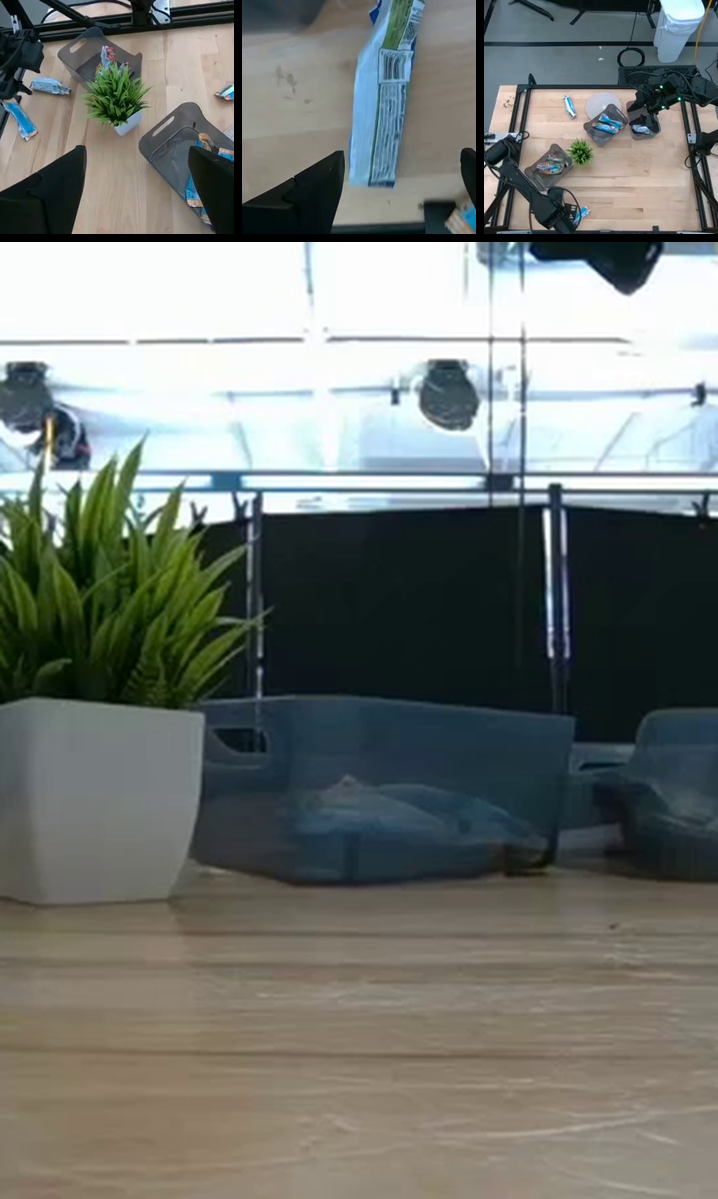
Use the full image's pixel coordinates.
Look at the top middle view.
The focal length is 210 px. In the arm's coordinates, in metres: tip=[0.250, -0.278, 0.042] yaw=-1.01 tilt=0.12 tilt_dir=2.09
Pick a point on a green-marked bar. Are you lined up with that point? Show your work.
Green-marked bar: at (383, 117)
Where the gripper would land: (402, 134)
Offset right in the picture ≈ -0.012 m
Offset up in the picture ≈ 0.013 m
Picture right, in the arm's axes = (cos(yaw), sin(yaw)) = (cos(-1.01), sin(-1.01)) = (0.532, -0.847)
Picture up, in the arm's axes = (-sin(yaw), cos(yaw)) = (0.847, 0.532)
Move = offset right × picture right + offset up × picture up = -0.012 × (0.532, -0.847) + 0.013 × (0.847, 0.532) = (0.005, 0.017) m
New position = tip + move = (0.250, -0.278) + (0.005, 0.017) = (0.255, -0.261) m
Length of the move = √(0.005² + 0.017²) = 0.018 m
Lined up (within 0.02 m)? 0.018 < 0.02, so yes
